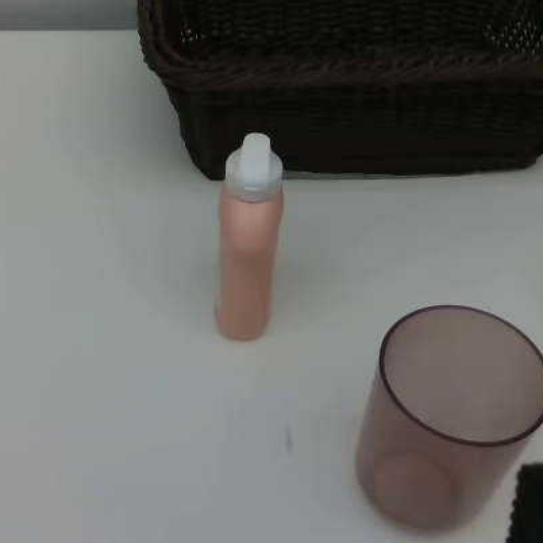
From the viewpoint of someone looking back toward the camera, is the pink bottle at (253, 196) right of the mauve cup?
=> yes
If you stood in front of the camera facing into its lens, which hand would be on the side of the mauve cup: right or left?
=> left
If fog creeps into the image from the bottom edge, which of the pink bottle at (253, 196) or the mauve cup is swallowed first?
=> the mauve cup
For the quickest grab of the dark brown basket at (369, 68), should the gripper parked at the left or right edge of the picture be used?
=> right
